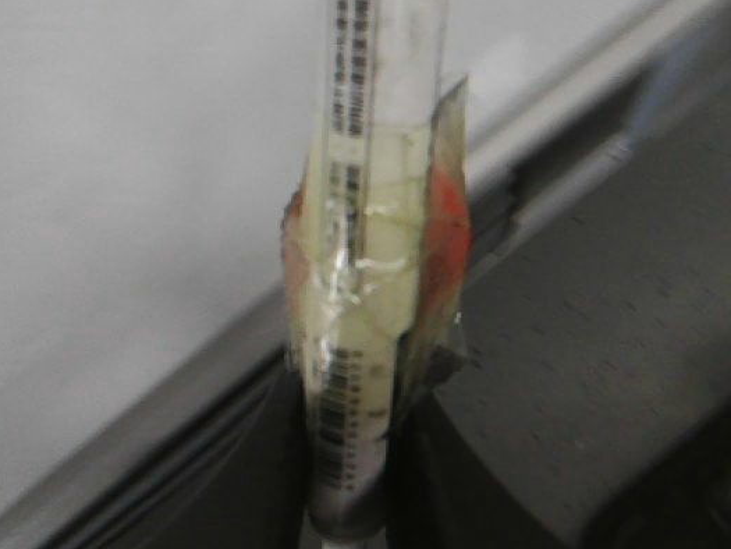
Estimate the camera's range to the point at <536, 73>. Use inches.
about 8 in
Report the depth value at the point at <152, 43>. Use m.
about 0.16 m
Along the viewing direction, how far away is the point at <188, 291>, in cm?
about 20 cm
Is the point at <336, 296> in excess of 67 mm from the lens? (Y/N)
Y
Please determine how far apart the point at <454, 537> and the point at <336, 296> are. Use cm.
about 3 cm
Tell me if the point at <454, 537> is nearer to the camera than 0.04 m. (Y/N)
N
